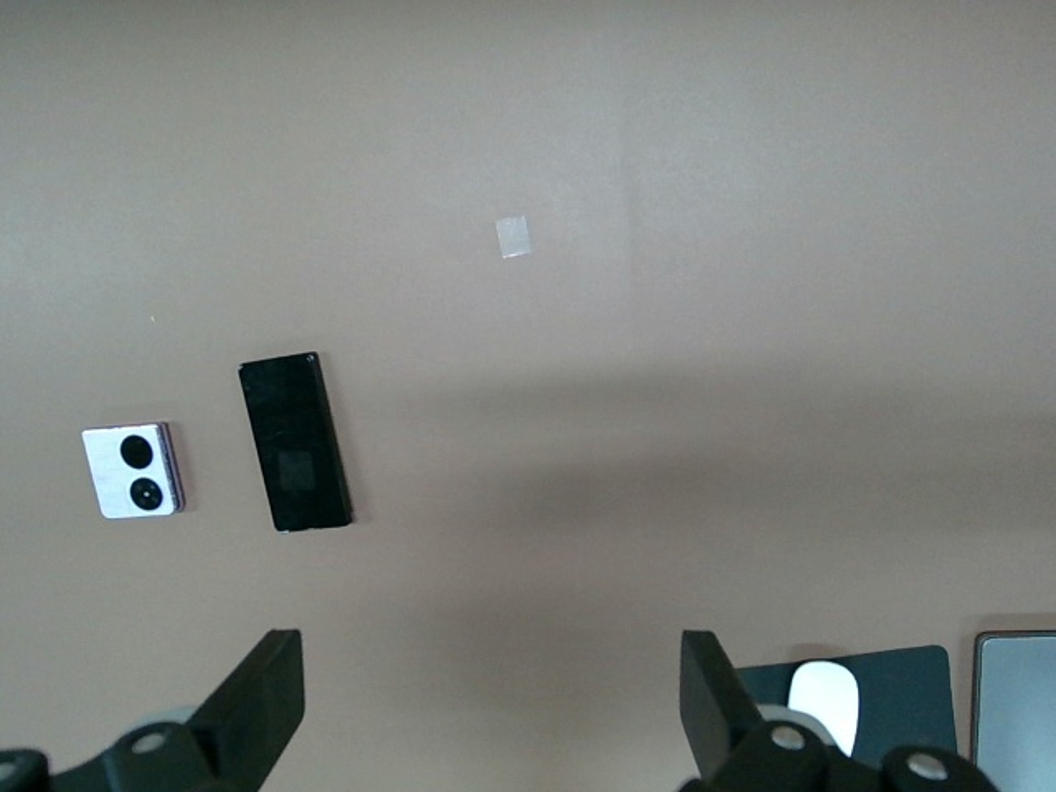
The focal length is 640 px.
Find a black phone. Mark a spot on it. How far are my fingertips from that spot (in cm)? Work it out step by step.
Where the fingertips would meet: at (492, 645), depth ≈ 16.4 cm
Black phone: at (291, 421), depth ≈ 55.8 cm
Forward = object depth - fingertip depth = 55.8 - 16.4 = 39.4 cm
Right of the fingertips ≈ -20.1 cm
Down from the fingertips ≈ -4.6 cm
Straight-line distance = √(forward² + right² + down²) = √(39.4² + (-20.1)² + (-4.6)²) = 44.5 cm
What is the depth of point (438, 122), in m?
0.499
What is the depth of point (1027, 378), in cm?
49.4
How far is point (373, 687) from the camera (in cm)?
60.9
